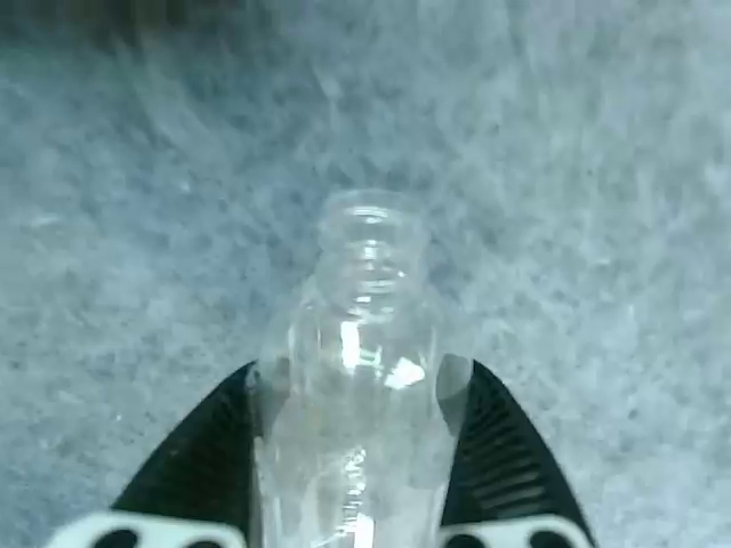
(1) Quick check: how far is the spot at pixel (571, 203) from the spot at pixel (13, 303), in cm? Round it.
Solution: About 14 cm, straight-line.
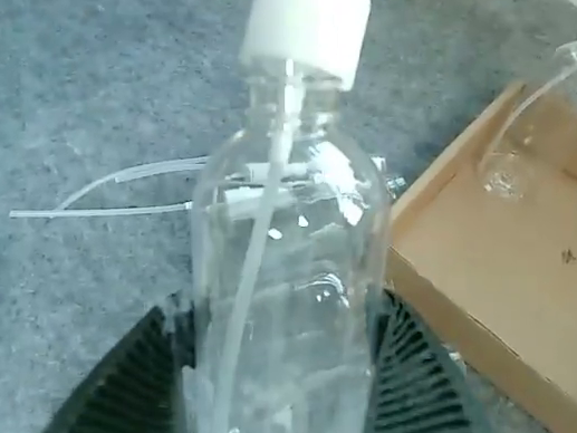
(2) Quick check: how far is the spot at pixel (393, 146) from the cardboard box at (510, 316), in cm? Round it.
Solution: About 12 cm, straight-line.
